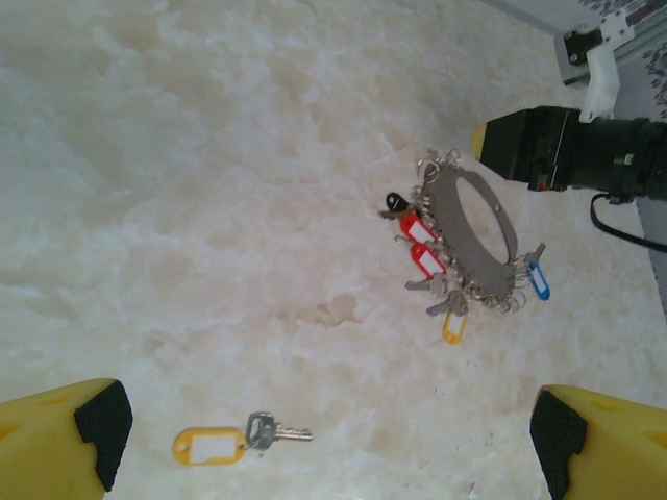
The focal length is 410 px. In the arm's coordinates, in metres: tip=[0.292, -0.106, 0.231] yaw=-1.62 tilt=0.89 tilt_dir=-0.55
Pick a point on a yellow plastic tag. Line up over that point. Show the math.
Yellow plastic tag: pixel (224, 445)
Going straight down, the gripper lands at: (164, 386)
Gap right in the picture: about 0.043 m
Gap up in the picture: about -0.039 m
Picture right, in the arm's axes = (cos(yaw), sin(yaw)) = (cos(-1.62), sin(-1.62)) = (-0.049, -0.999)
Picture up, in the arm's axes = (-sin(yaw), cos(yaw)) = (0.999, -0.049)
Move = gap right * picture right + gap up * picture up = 0.043 * (-0.049, -0.999) + (-0.039) * (0.999, -0.049) = (-0.041, -0.041) m
New position = tip + move = (0.292, -0.106) + (-0.041, -0.041) = (0.251, -0.147) m
Distance to move = sqrt((-0.041)^2 + (-0.041)^2) = 0.058 m
Lined up before moving (within 0.02 m)? 0.058 >= 0.02, so no
